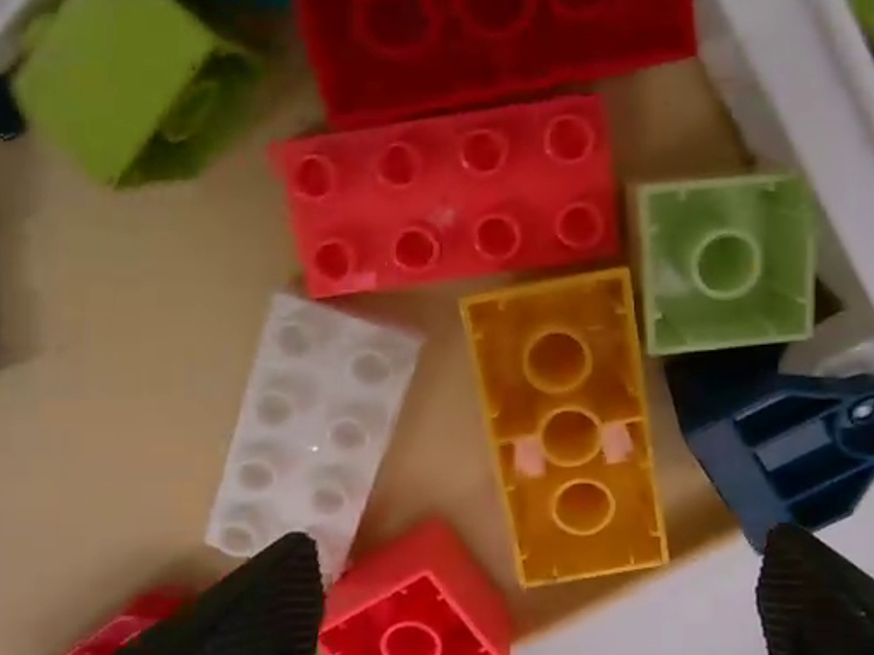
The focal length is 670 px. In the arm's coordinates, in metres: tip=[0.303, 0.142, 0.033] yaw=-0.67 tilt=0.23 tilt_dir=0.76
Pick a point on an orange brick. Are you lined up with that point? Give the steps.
Orange brick: at (571, 436)
Where the gripper would land: (534, 449)
Offset right in the picture ≈ 0.007 m
Offset up in the picture ≈ 0.002 m
Picture right, in the arm's axes = (cos(yaw), sin(yaw)) = (cos(-0.67), sin(-0.67)) = (0.784, -0.621)
Picture up, in the arm's axes = (-sin(yaw), cos(yaw)) = (0.621, 0.784)
Move = offset right × picture right + offset up × picture up = 0.007 × (0.784, -0.621) + 0.002 × (0.621, 0.784) = (0.007, -0.003) m
Goal = tip + move = (0.303, 0.142) + (0.007, -0.003) = (0.310, 0.139) m
Distance to move = √(0.007² + (-0.003)²) = 0.008 m
Lined up (within 0.02 m)? 0.008 < 0.02, so yes
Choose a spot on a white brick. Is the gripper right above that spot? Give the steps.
White brick: at (311, 429)
Where the gripper would land: (534, 449)
Offset right in the picture ≈ -0.048 m
Offset up in the picture ≈ 0.000 m
Picture right, in the arm's axes = (cos(yaw), sin(yaw)) = (cos(-0.67), sin(-0.67)) = (0.784, -0.621)
Picture up, in the arm's axes = (-sin(yaw), cos(yaw)) = (0.621, 0.784)
Move = offset right × picture right + offset up × picture up = -0.048 × (0.784, -0.621) + 0.000 × (0.621, 0.784) = (-0.038, 0.030) m
Goal = tip + move = (0.303, 0.142) + (-0.038, 0.030) = (0.265, 0.172) m
Distance to move = √((-0.038)² + 0.030²) = 0.048 m
Lined up (within 0.02 m)? 0.048 ≥ 0.02, so no
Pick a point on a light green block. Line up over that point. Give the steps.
Light green block: at (725, 266)
Where the gripper would land: (534, 449)
Offset right in the picture ≈ 0.036 m
Offset up in the picture ≈ 0.036 m
Picture right, in the arm's axes = (cos(yaw), sin(yaw)) = (cos(-0.67), sin(-0.67)) = (0.784, -0.621)
Picture up, in the arm's axes = (-sin(yaw), cos(yaw)) = (0.621, 0.784)
Move = offset right × picture right + offset up × picture up = 0.036 × (0.784, -0.621) + 0.036 × (0.621, 0.784) = (0.051, 0.006) m
Goal = tip + move = (0.303, 0.142) + (0.051, 0.006) = (0.354, 0.148) m
Distance to move = √(0.051² + 0.006²) = 0.051 m
Lined up before moving (within 0.02 m)? 0.051 ≥ 0.02, so no
